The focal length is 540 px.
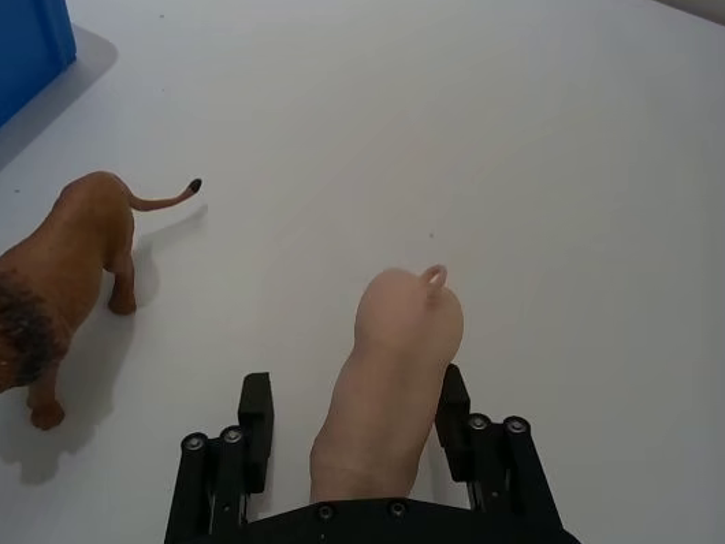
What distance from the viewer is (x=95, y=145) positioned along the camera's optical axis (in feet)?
0.73

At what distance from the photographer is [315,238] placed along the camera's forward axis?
22.4 centimetres

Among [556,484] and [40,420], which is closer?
[40,420]

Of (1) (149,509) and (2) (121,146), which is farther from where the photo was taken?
(2) (121,146)

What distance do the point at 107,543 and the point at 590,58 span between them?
1.164 ft

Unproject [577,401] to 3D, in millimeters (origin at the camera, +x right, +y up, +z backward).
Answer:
(82, -49, -210)

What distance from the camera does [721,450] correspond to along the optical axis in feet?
0.70

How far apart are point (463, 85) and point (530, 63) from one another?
0.180ft

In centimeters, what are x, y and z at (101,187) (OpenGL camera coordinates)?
(-7.9, 2.5, -15.7)

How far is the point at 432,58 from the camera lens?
12.00 inches

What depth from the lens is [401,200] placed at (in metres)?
0.24

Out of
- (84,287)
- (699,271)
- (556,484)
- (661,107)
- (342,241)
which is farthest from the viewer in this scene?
(661,107)

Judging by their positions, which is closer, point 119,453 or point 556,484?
point 119,453

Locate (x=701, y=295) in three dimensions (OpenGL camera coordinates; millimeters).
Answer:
(153, -11, -251)

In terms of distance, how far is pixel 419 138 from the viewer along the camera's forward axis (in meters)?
0.27

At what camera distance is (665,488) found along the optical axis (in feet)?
0.66

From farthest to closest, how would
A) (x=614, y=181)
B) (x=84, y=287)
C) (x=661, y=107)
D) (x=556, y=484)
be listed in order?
(x=661, y=107) > (x=614, y=181) > (x=556, y=484) > (x=84, y=287)

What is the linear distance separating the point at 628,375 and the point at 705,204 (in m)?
0.12

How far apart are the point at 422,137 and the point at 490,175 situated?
0.04 metres

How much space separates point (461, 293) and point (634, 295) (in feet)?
0.27

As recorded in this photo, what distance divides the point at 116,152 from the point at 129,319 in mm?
81

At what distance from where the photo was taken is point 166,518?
16.0cm

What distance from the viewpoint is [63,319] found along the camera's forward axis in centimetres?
13.8
